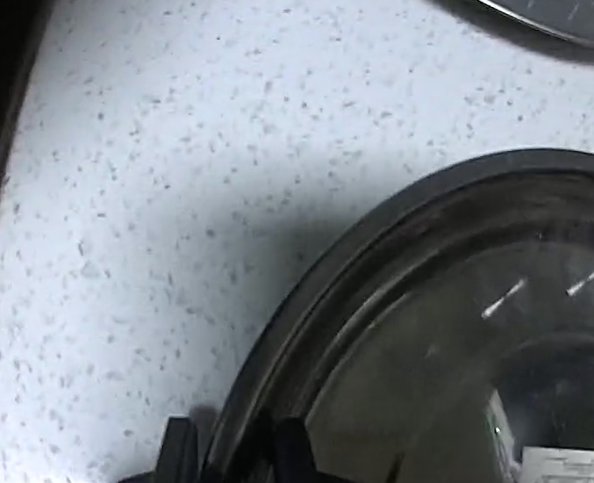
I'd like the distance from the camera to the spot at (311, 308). around 4.7 inches
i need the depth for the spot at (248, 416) around 4.4 inches
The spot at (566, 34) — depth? around 7.6 inches
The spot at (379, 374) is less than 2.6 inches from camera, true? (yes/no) no
